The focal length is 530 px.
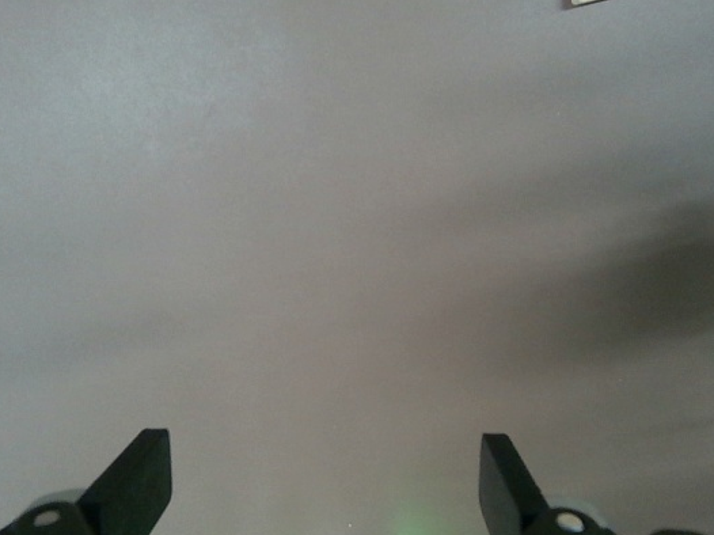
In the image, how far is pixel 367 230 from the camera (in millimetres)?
489

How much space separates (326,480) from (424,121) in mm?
399

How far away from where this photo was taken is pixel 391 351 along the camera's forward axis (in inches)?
20.95

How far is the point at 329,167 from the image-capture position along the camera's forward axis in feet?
1.542

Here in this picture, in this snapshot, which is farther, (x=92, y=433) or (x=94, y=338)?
(x=92, y=433)

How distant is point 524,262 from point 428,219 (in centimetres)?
10.3

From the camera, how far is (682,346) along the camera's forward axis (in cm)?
52.9

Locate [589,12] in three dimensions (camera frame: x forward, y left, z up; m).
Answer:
(0.425, -0.191, 0.209)

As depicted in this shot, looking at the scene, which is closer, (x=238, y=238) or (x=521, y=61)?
(x=521, y=61)

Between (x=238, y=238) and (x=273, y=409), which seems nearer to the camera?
(x=238, y=238)

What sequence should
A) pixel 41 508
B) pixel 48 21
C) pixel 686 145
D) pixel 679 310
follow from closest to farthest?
pixel 41 508 < pixel 48 21 < pixel 686 145 < pixel 679 310

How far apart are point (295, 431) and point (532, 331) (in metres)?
0.270

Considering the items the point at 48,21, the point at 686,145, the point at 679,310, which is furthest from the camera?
the point at 679,310

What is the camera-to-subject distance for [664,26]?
0.429 meters

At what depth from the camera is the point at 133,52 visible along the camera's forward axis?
17.24 inches

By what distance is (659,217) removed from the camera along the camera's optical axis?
483 millimetres

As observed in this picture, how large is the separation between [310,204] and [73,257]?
23.3 cm

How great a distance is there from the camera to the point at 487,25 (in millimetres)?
429

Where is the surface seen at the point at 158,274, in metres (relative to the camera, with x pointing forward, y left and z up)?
(0.506, 0.191, -0.007)

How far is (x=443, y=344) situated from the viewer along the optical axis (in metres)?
0.529

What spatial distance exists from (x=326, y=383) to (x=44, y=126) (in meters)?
0.355

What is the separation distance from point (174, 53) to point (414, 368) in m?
0.367

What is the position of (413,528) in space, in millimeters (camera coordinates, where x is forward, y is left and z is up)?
(612, -66, -305)
